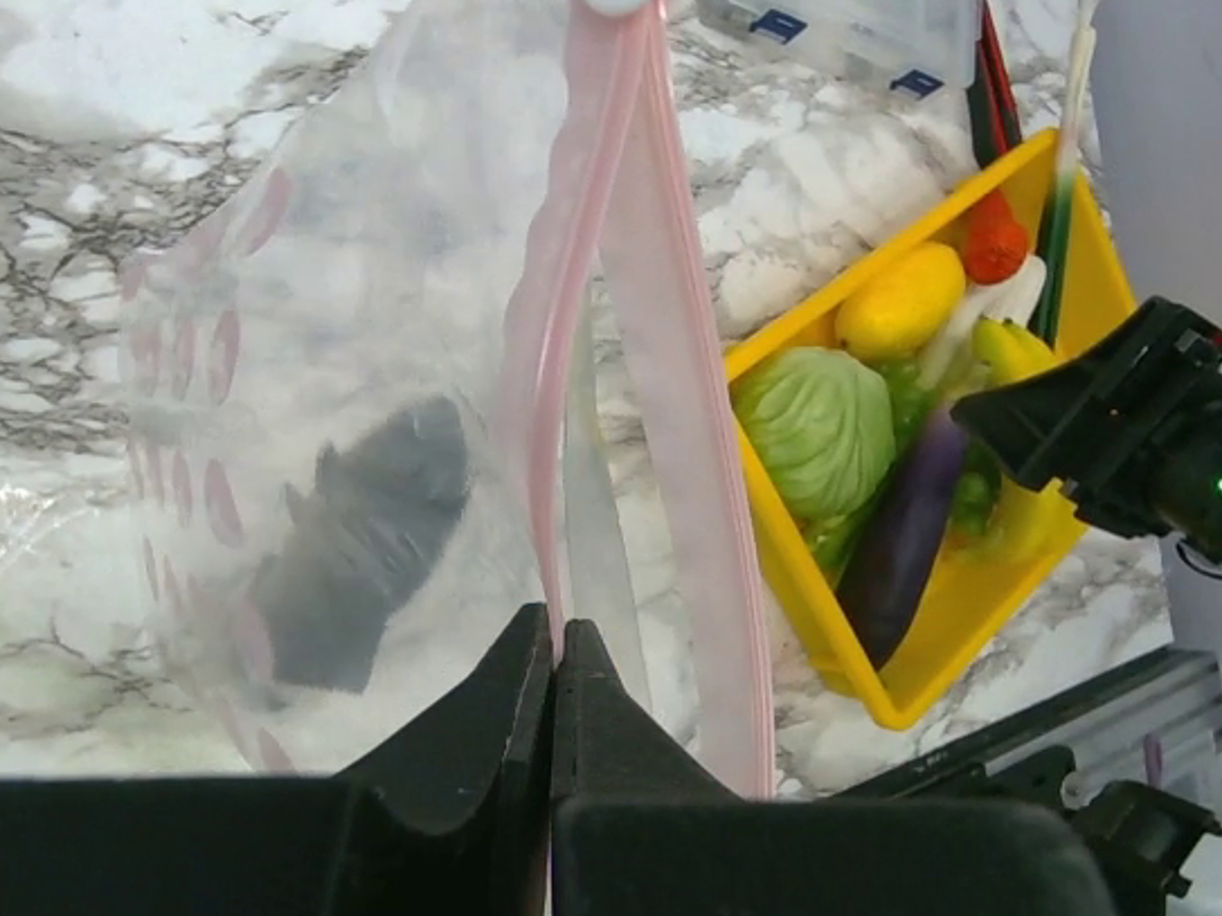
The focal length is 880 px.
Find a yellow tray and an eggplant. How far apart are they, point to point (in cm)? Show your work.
Yellow tray: pixel (973, 595), depth ≈ 58.8 cm
Eggplant: pixel (887, 572), depth ≈ 52.4 cm
Gap across the image ≈ 8.1 cm
Depth gap = 58.8 - 52.4 = 6.4 cm
Total distance = sqrt(gap across the image^2 + depth gap^2) = sqrt(8.1^2 + 6.4^2) = 10.3 cm
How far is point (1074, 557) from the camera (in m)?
0.70
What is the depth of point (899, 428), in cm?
54.4
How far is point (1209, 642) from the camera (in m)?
0.77
